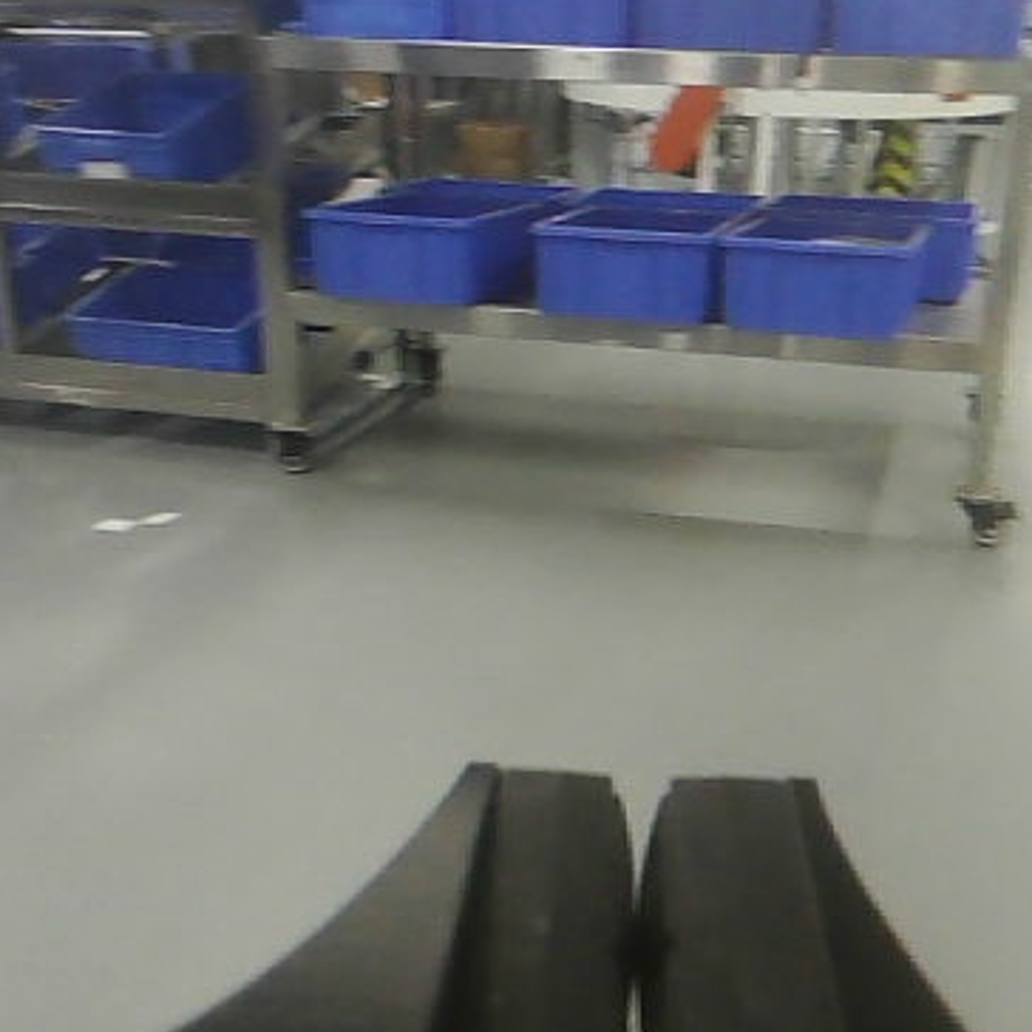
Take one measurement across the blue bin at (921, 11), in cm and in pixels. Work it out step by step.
Actual size ≈ 31.6 cm
Edges: (834, 11), (1024, 11)
Size in pixels = 1024 - 834 = 190 px
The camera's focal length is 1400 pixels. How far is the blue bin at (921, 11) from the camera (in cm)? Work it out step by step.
Distance from the camera = focal length * actual size / size in pixels = 1400 * 31.6 / 190 = 232.8 cm
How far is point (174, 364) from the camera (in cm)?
306.8
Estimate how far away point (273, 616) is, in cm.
236.5
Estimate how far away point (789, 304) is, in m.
2.57
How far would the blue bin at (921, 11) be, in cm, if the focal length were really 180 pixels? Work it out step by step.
Distance from the camera = focal length * actual size / size in pixels = 180 * 31.6 / 190 = 29.9 cm
